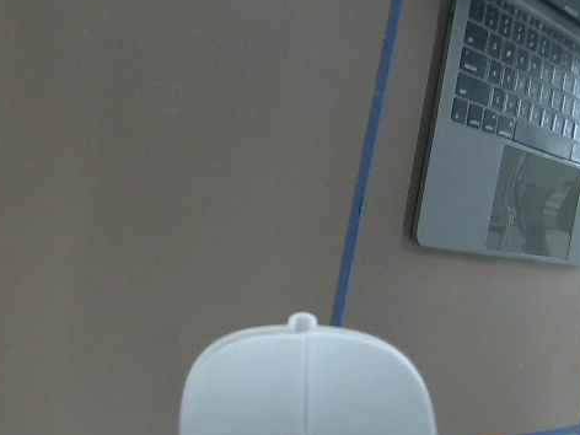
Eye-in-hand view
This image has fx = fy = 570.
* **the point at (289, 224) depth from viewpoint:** 0.382 m
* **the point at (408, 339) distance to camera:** 0.453 m
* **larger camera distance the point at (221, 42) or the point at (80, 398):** the point at (221, 42)
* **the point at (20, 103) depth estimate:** 0.278 m
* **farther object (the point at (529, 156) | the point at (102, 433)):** the point at (529, 156)
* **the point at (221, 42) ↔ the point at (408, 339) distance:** 0.266 m
